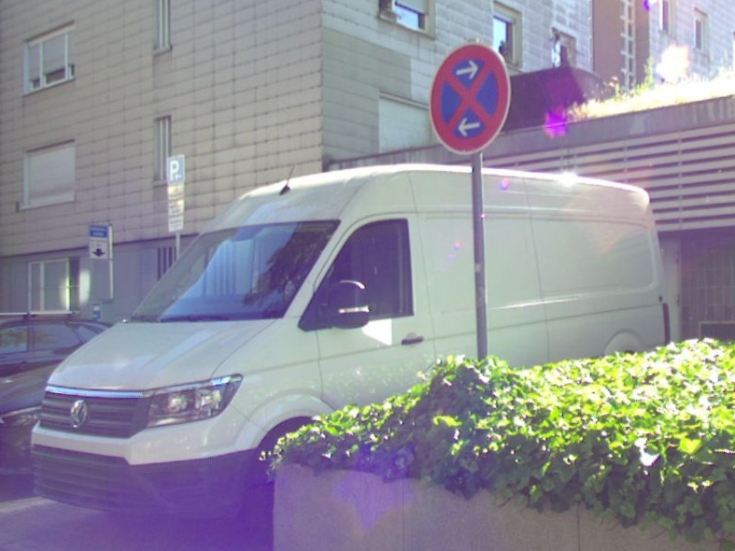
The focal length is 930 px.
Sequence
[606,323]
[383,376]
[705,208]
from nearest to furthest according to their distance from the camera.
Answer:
[383,376] < [606,323] < [705,208]

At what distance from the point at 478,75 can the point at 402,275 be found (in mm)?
2285

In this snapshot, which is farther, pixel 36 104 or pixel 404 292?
pixel 36 104

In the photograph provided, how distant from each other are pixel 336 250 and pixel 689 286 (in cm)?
836

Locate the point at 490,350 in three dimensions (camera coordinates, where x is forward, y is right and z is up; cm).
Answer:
(745, 100, -59)

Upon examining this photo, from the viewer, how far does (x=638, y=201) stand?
9.80 metres

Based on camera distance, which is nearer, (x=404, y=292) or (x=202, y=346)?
(x=202, y=346)

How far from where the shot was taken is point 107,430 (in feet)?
18.8

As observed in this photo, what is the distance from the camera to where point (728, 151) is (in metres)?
12.0

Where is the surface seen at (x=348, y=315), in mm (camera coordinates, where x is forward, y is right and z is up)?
(6087, -115, -254)

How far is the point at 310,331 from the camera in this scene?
6079 millimetres

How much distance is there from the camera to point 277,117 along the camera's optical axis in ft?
57.6

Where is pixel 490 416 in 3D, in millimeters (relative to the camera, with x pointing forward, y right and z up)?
(4635, 622, -688)

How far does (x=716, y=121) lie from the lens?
1213 cm

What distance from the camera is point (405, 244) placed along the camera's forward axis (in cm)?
664

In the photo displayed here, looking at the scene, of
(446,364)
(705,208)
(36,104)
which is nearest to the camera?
(446,364)

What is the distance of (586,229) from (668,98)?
4.96 meters

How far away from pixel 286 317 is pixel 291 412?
592mm

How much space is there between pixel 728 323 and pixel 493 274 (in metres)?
5.51

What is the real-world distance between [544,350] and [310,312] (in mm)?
2749

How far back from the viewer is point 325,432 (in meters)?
6.29

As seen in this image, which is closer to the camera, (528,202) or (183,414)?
(183,414)

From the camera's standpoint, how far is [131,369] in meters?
5.77
